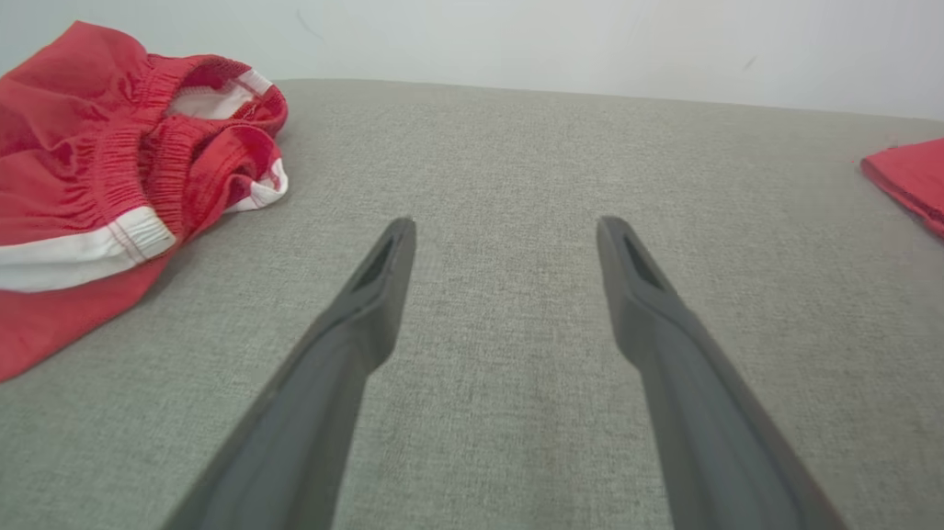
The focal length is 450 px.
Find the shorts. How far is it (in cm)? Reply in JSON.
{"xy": [86, 171], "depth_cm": 20.4}
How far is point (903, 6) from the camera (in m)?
0.501
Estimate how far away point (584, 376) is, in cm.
18.4
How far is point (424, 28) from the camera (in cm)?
56.4
